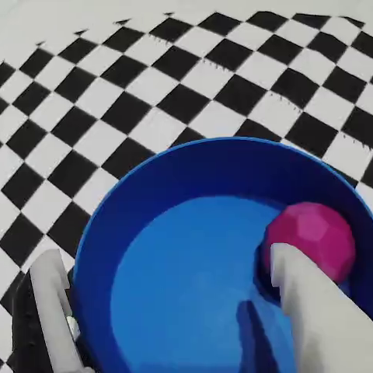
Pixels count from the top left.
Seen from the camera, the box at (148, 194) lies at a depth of 16.1 cm.
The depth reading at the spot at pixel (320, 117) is 19.5 cm.
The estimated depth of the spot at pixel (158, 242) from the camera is 17.3 cm.
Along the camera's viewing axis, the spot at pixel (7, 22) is 26.4 cm out.
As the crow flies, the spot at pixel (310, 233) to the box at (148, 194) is 6.2 cm.
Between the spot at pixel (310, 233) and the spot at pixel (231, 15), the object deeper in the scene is the spot at pixel (231, 15).
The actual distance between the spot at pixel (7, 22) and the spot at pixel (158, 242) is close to 21.2 cm.
